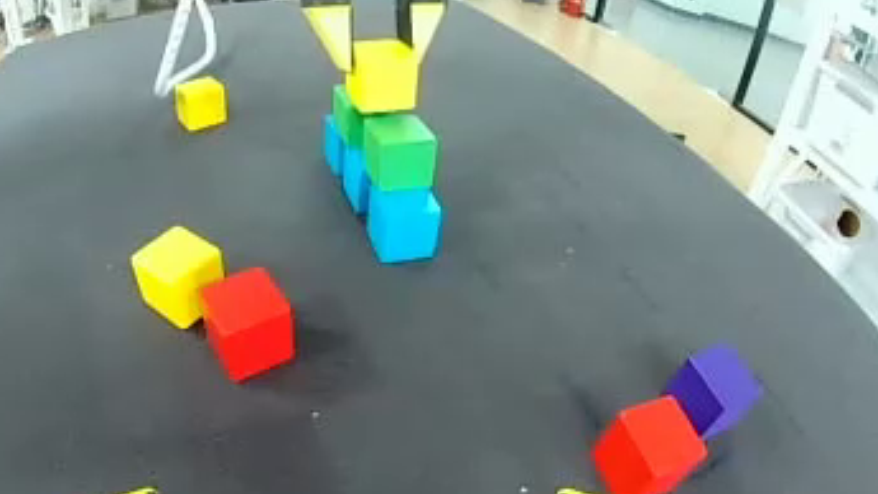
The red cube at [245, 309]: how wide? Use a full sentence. The red cube at [245, 309] is roughly 3.4 cm across.
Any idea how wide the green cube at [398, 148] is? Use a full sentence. The estimated width of the green cube at [398, 148] is 3.5 cm.
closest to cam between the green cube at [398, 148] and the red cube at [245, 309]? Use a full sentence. From the camera's viewpoint, the closer of the green cube at [398, 148] and the red cube at [245, 309] is the red cube.
